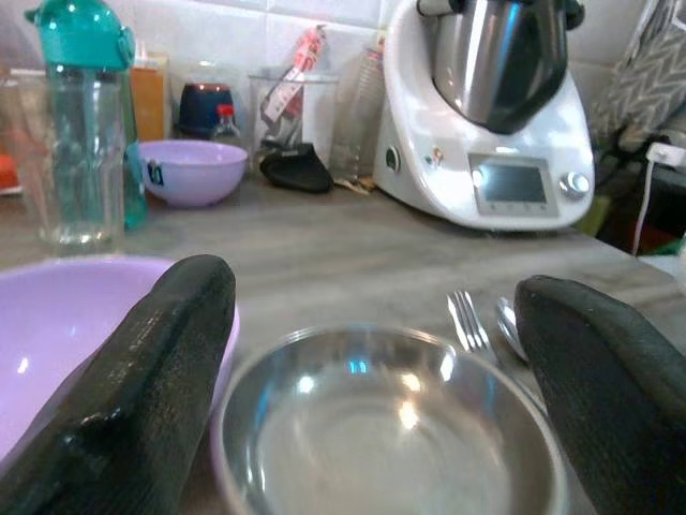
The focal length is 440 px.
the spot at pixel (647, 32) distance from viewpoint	81 centimeters.
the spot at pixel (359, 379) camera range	26 centimeters.
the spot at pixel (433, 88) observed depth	60 centimeters.
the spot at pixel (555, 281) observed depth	9 centimeters.
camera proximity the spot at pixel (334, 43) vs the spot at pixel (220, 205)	The spot at pixel (220, 205).
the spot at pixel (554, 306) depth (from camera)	9 centimeters.
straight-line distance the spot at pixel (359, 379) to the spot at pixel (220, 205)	37 centimeters.
